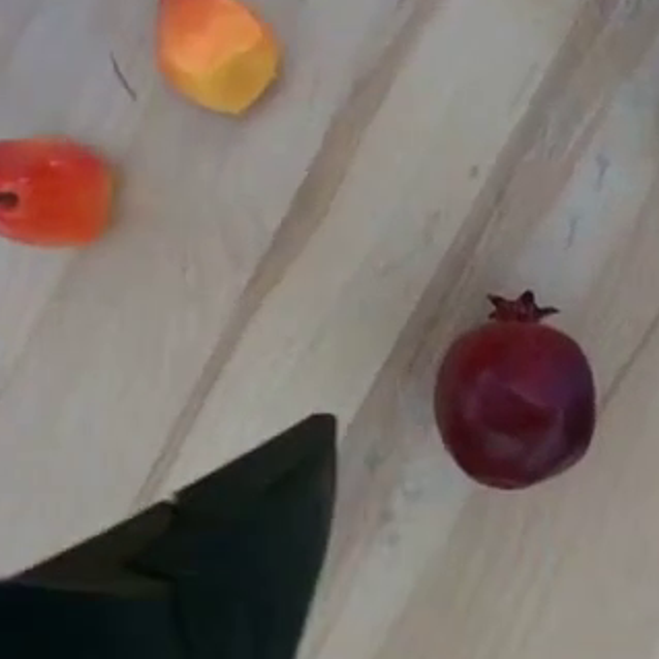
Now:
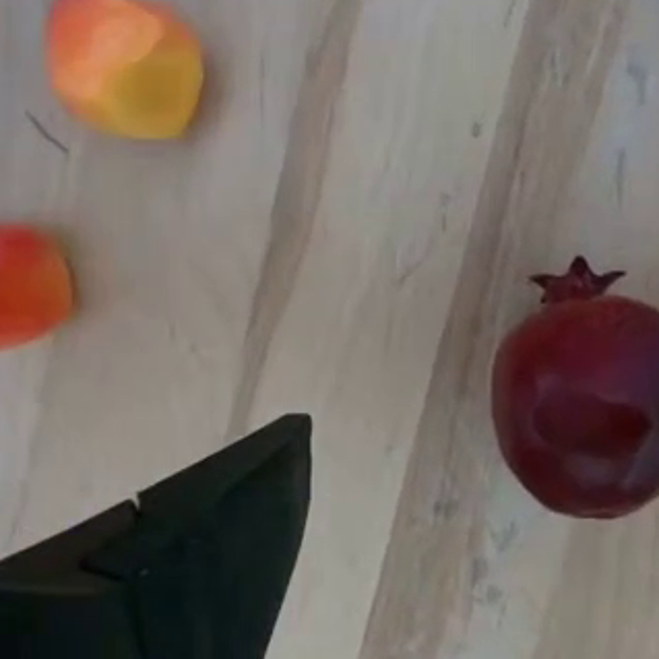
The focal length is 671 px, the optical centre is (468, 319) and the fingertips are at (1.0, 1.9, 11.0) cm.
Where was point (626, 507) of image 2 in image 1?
[523, 483]
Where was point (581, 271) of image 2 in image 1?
[527, 301]
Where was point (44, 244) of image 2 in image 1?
[102, 170]
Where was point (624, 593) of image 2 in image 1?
[496, 556]
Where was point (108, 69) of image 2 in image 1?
[214, 53]
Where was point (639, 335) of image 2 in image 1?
[559, 358]
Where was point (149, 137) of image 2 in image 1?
[216, 108]
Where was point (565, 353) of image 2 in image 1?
[503, 359]
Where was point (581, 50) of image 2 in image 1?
[566, 134]
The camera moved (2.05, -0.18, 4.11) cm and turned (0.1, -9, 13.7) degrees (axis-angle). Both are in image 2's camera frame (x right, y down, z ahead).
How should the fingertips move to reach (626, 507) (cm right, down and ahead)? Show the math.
Match in image 1: (523, 483)
Lens distortion: small
Without the rotation = (523, 483) rotated by (-0.1, 9, -13.7) degrees = (670, 458)
Parallax in y = 458 − 507 = -49 px
Pixels from centre = 458 − 319 = 139 px
Depth = (focal length × move down − pixels from centre × move ahead) ÷ parallax = (671 × (-0.18) − 139 × 4.11) ÷ (-49) = (-120.78 − 571.29) ÷ (-49) = -692.07 ÷ (-49) = 14.1 cm
Right of the camera = (x − centre x) × depth ÷ focal length = (626 − 468) × 14.1 ÷ 671 = 3.3 cm
Down from the camera = (y − centre y) × depth ÷ focal length = (507 − 319) × 14.1 ÷ 671 = 4.0 cm
Offset = (right, down, depth) − fingertips = (3.3, 4.0, 14.1) − (1.0, 1.9, 11.0) = (2.3, 2.1, 3.1) cm
Between the fingers? no
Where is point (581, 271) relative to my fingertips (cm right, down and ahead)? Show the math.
Match in image 1: (527, 301)
Lens distortion: small
Without the rotation = (527, 301) rotated by (-0.1, 9, -13.7) degrees = (629, 275)
Parallax in x = 629 − 581 = 48 px
Pixels from centre = 629 − 468 = 161 px
Depth = (focal length × move right − pixels from centre × move ahead) ÷ parallax = (671 × 2.05 − 161 × 4.11) ÷ 48 = (1375.55 − 661.71) ÷ 48 = 713.84 ÷ 48 = 14.9 cm
Right of the camera = (x − centre x) × depth ÷ focal length = (581 − 468) × 14.9 ÷ 671 = 2.5 cm
Down from the camera = (y − centre y) × depth ÷ focal length = (271 − 319) × 14.9 ÷ 671 = -1.1 cm
Offset = (right, down, depth) − fingertips = (2.5, -1.1, 14.9) − (1.0, 1.9, 11.0) = (1.5, -3.0, 3.9) cm
Between the fingers? no
